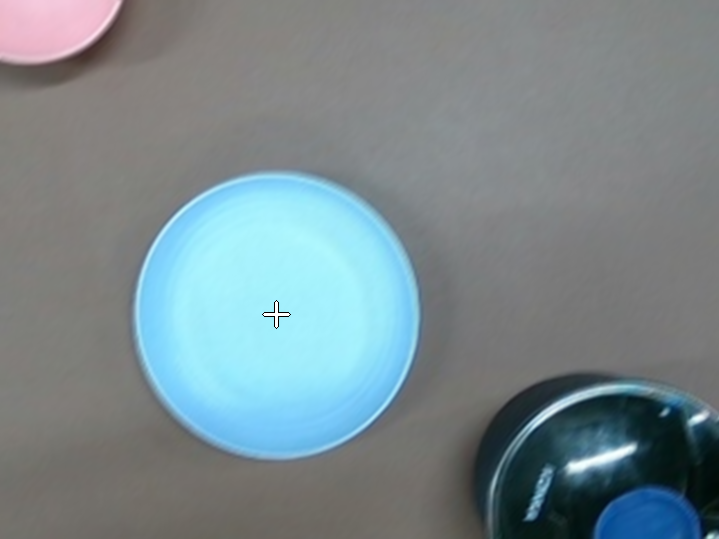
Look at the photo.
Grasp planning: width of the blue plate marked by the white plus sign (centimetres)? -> 20.2 centimetres
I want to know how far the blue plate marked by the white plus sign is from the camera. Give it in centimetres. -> 63.1 centimetres
